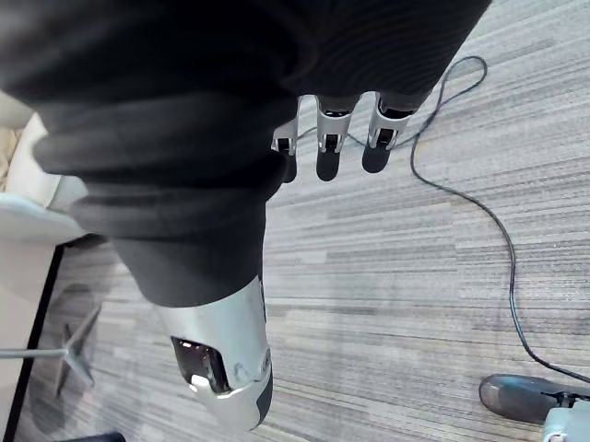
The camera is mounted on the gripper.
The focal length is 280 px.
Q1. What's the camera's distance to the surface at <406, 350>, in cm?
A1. ~56.1 centimeters

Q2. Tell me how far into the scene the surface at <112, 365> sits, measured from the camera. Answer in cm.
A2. ~104.4 centimeters

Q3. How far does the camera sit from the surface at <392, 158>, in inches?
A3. ~27.9 inches

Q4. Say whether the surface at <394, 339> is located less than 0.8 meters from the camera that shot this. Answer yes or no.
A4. yes

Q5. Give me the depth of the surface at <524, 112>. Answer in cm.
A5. ~58.5 centimeters

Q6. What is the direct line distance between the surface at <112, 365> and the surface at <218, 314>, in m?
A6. ~1.272 meters

